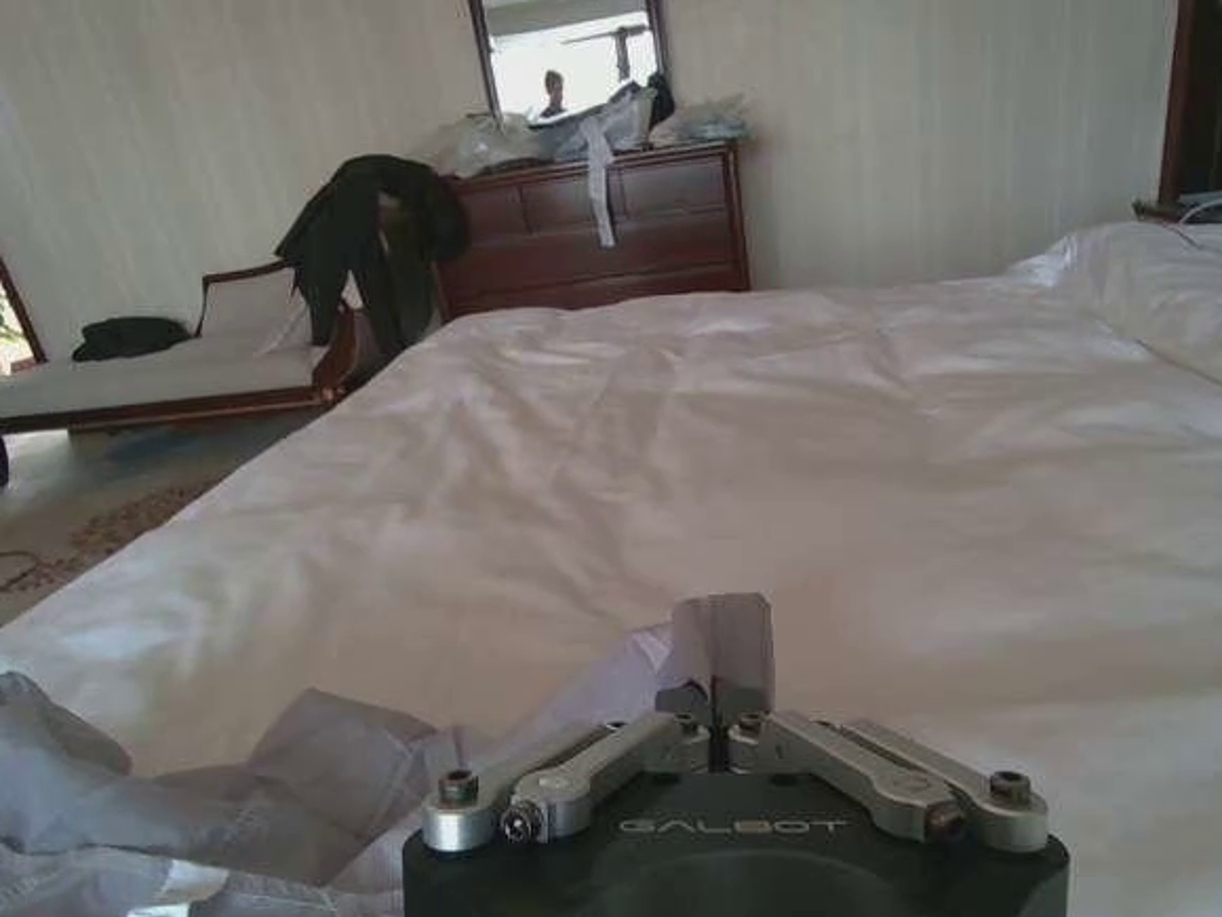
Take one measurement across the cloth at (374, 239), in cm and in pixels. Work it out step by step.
Real size ≈ 70.5 cm
Edges: (322, 342), (414, 162)
Apparent size = √((414 − 322)² + (342 − 162)²) = 202 px
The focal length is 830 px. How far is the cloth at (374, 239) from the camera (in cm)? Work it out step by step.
Distance from the camera = focal length × real size ÷ apparent size = 830 × 70.5 ÷ 202 = 289.7 cm
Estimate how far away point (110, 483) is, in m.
3.16
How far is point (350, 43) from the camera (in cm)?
320.6
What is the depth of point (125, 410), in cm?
313.3
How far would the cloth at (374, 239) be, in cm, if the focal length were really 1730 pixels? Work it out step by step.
Distance from the camera = focal length × real size ÷ apparent size = 1730 × 70.5 ÷ 202 = 603.8 cm
